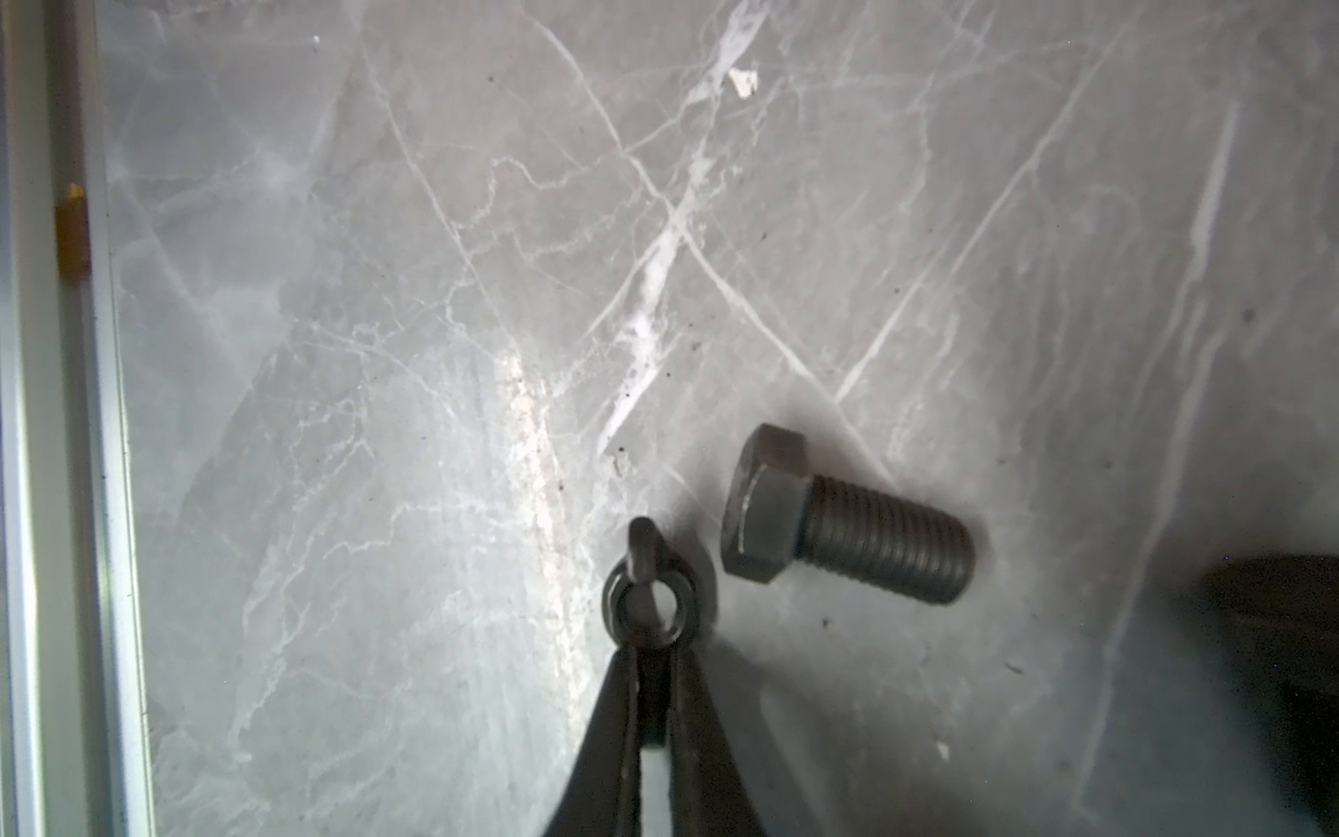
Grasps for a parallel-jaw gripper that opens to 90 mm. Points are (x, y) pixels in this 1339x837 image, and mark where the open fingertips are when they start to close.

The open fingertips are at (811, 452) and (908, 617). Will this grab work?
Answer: No

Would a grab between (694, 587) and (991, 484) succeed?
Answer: Yes

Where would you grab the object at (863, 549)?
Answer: [[737, 359], [843, 672]]

